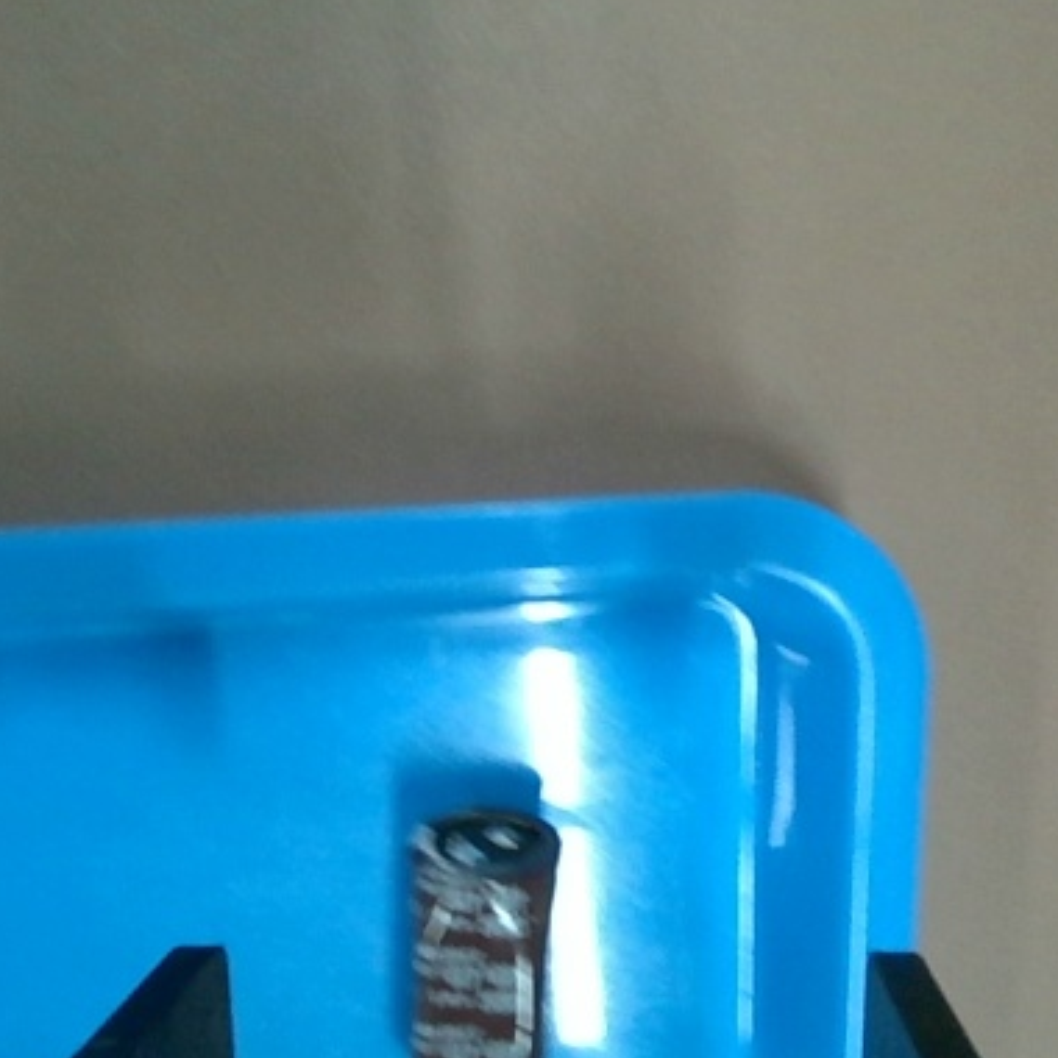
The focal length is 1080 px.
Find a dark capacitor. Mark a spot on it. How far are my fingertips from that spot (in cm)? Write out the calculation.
Where the fingertips would meet: pixel (548, 1010), depth ≈ 16.4 cm
Dark capacitor: pixel (477, 981), depth ≈ 19.5 cm
Forward = object depth - fingertip depth = 19.5 - 16.4 = 3.1 cm
Right of the fingertips ≈ -1.5 cm
Down from the fingertips ≈ 0.6 cm
Distance = sqrt(forward^2 + right^2 + down^2) = sqrt(3.1^2 + (-1.5)^2 + 0.6^2) = 3.5 cm
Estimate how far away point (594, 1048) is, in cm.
23.6
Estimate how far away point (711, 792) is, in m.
0.226
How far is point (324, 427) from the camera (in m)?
0.196
